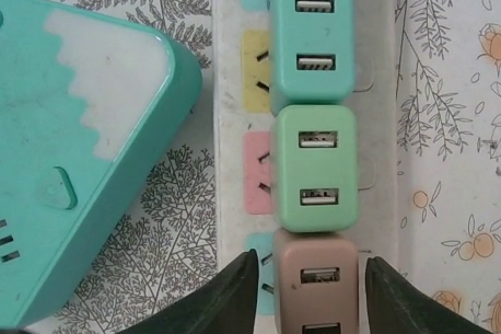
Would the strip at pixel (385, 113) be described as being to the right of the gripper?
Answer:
yep
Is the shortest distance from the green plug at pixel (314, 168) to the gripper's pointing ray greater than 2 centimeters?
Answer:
yep
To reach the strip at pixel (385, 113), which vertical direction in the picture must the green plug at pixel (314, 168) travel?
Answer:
up
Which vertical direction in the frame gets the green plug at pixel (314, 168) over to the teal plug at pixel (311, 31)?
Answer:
up
